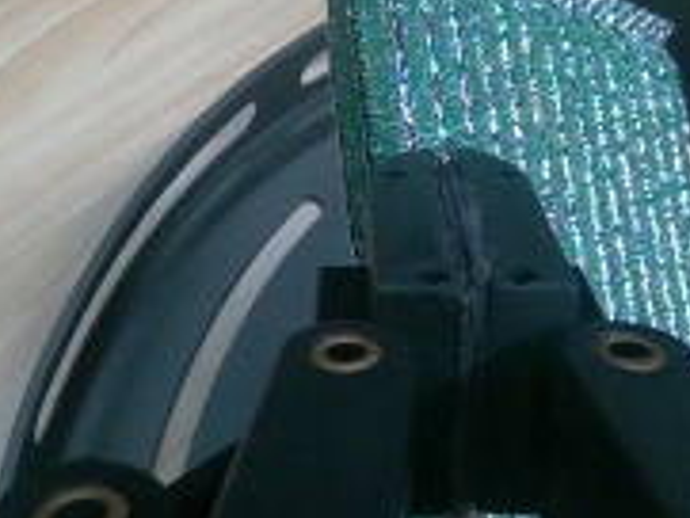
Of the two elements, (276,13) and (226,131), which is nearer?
(226,131)

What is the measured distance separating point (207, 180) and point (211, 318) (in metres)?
0.043

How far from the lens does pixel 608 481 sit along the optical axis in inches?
2.55

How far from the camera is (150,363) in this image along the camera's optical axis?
229 millimetres

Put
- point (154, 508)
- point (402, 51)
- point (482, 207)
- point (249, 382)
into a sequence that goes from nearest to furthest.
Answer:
point (154, 508)
point (482, 207)
point (402, 51)
point (249, 382)

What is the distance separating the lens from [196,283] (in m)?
0.242

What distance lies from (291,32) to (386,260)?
0.743 feet

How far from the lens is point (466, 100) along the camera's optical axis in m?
0.143

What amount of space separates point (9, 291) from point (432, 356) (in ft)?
0.594

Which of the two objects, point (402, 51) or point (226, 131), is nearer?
point (402, 51)

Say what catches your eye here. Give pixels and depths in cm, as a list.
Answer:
- single shiny foil pouch (527, 97): 15.5 cm

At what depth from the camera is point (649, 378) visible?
0.070m

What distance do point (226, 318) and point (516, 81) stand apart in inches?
4.68

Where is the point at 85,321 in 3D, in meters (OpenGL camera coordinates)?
(-0.067, -0.016, -0.218)

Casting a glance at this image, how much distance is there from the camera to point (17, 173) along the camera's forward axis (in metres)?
0.249

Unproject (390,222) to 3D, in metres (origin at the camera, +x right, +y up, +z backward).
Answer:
(0.005, 0.004, -0.093)

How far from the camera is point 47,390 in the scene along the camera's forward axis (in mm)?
197

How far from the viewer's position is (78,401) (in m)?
0.218
